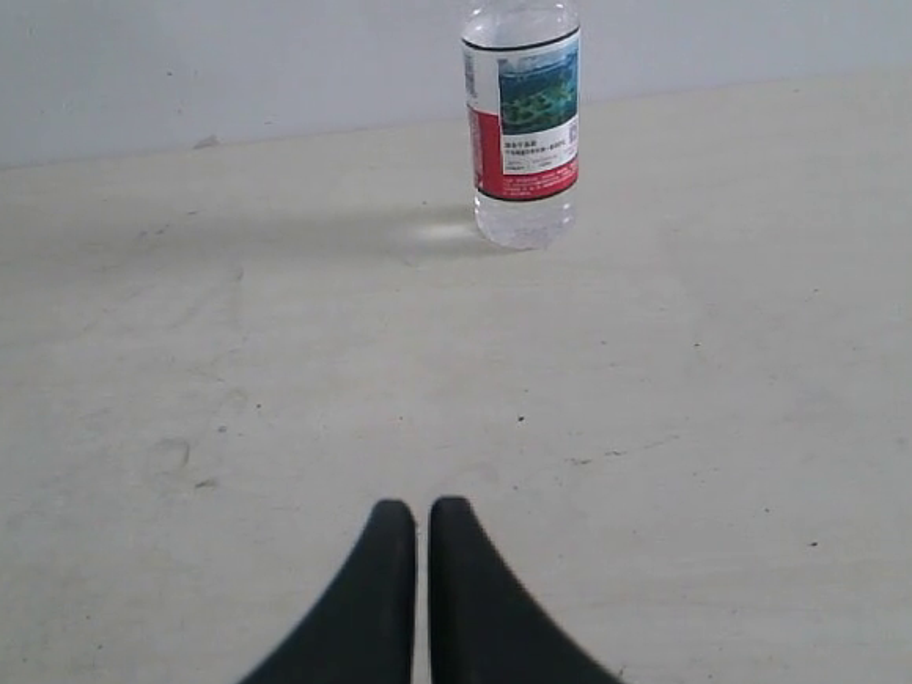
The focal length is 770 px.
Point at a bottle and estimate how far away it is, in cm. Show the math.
Position in the image: (519, 43)
Edge pixels: (470, 124), (577, 124)
Apparent size = 577 - 470 = 107 px
Physical size: about 6.0 cm
Depth = focal length * physical size / apparent size = 770 * 6.0 / 107 = 43.2 cm
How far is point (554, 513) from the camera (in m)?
0.320
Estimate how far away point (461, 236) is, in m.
0.502
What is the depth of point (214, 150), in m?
0.665
